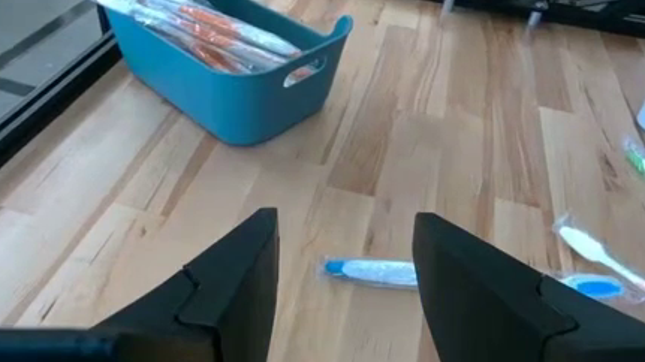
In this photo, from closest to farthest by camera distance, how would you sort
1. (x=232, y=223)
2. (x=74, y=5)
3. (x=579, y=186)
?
(x=232, y=223), (x=579, y=186), (x=74, y=5)

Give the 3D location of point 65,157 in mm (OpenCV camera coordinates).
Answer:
(-200, -18, 366)

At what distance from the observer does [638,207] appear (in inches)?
15.13

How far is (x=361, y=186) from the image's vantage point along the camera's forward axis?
0.374 metres

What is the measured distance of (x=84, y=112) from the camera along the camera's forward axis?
0.407 meters

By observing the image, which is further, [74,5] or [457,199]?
[74,5]

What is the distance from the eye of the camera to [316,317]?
0.957 feet

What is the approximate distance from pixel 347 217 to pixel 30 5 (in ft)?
8.457

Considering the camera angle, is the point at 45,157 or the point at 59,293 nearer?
the point at 59,293

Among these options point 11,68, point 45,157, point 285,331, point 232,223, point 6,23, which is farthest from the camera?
point 6,23

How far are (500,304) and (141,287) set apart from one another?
267 millimetres

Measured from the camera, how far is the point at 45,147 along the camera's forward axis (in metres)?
0.372

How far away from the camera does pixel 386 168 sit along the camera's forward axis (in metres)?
0.392

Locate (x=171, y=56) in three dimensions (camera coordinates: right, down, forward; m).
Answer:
(-0.116, -0.096, 0.361)

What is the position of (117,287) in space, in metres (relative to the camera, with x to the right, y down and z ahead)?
(-0.125, 0.065, 0.292)

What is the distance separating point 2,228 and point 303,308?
0.207 meters

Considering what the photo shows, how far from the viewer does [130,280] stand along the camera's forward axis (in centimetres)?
29.7

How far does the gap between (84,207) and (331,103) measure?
0.228 m

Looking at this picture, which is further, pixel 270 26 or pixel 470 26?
pixel 470 26

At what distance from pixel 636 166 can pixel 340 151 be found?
25.4 centimetres

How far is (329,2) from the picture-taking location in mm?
604

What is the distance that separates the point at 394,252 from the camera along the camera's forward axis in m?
0.333

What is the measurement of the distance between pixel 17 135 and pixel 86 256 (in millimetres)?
136
